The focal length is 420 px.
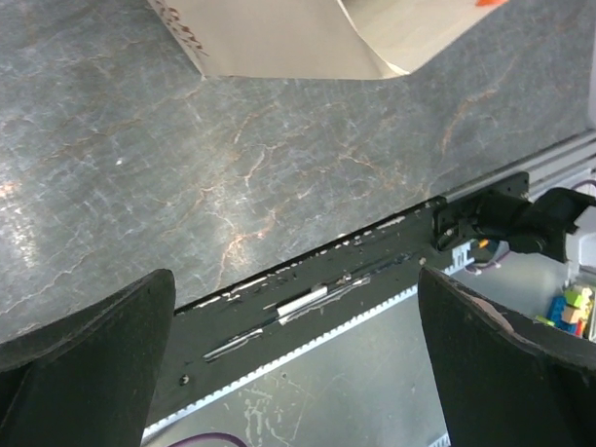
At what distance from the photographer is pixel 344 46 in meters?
0.170

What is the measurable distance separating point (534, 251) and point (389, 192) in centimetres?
20.0

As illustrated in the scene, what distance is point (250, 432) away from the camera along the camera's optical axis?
1.746 feet

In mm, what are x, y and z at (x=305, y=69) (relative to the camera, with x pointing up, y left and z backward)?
(78, -4, -214)

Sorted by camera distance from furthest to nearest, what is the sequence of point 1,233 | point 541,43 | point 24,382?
point 541,43
point 1,233
point 24,382

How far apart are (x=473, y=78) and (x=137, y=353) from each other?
0.564 meters

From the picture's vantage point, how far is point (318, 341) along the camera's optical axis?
0.546m

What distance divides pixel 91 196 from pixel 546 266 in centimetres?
76.7

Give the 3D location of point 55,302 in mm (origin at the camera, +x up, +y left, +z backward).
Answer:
(-71, 219, -377)

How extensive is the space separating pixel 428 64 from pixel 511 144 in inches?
8.56

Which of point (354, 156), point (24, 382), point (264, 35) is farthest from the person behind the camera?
point (354, 156)

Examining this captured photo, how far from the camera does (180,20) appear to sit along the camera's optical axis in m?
0.313

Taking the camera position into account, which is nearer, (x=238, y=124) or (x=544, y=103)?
(x=238, y=124)

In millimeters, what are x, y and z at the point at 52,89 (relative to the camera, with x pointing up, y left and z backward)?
(106, 194, -331)

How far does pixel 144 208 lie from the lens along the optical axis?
1.287ft

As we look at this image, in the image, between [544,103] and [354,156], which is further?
[544,103]

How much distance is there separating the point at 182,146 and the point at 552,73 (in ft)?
1.862

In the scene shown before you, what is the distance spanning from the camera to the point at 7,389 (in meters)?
0.064

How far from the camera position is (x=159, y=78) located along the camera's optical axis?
366 millimetres

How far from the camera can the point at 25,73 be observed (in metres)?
0.319

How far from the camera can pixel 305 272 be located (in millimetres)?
506

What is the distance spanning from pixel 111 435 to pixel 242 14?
0.676 feet

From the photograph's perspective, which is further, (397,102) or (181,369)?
(397,102)
